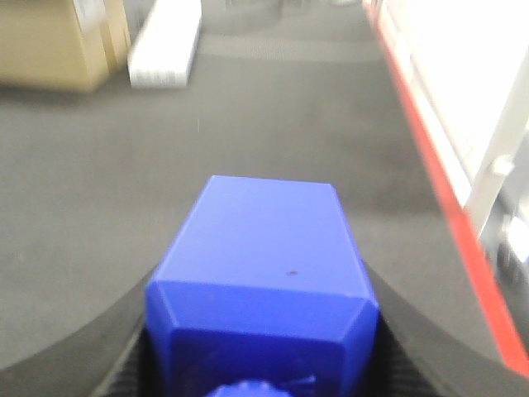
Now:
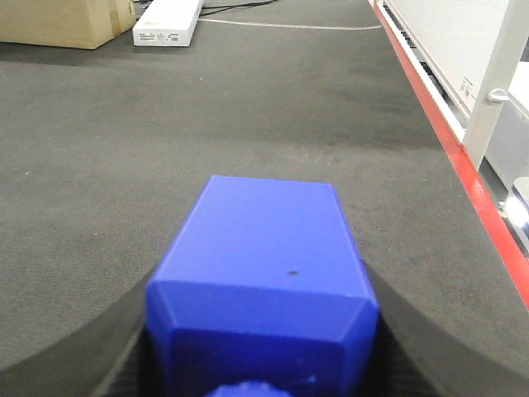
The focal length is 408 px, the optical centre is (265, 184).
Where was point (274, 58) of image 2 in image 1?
[273, 97]
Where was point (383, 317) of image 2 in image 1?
on the gripper
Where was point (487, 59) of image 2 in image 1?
[490, 124]
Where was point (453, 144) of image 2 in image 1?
[455, 208]
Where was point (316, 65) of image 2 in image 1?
[316, 106]
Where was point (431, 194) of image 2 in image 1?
[433, 276]
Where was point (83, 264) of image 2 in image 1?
hidden
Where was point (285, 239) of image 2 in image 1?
moved
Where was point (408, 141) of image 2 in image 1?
[410, 204]
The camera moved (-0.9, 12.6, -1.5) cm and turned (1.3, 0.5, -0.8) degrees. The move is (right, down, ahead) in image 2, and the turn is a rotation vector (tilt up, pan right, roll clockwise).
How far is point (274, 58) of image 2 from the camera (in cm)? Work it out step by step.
Match in image 1: (273, 97)
Lens distortion: small
Without the rotation = (273, 97) rotated by (-1.3, -0.5, 0.8) degrees = (271, 107)
Shift in y = 107 − 58 = 49 px
Pixels from centre = 107 − 184 = -77 px
Depth = (focal length × move down − pixels from centre × move ahead) / shift = (408 × 12.6 − (-77) × (-1.5)) / 49 = (5140.8 − 115.5) / 49 = 5025.3 / 49 = 102.6 cm
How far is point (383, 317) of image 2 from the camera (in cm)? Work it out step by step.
Match in image 1: it moves with the camera, so can't triangulate
Depth ≈ 8.8 cm
